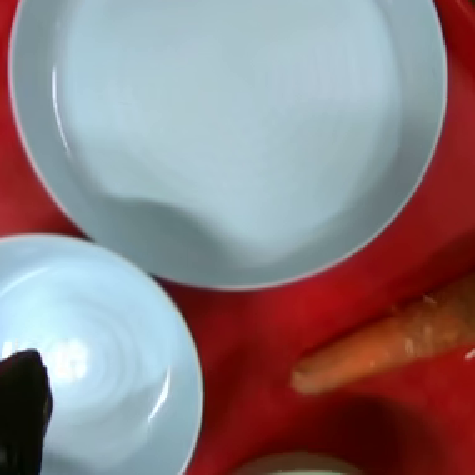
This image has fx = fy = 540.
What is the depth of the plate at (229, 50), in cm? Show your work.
True size ≈ 18.3 cm
Edge pixels: (10, 86), (445, 86)
Size in pixels = 445 - 10 = 435 px
Distance = focal length * true size / size in pixels = 540 * 18.3 / 435 = 22.7 cm
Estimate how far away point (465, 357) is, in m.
0.260
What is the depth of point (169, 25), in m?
0.244
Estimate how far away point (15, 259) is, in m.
0.210
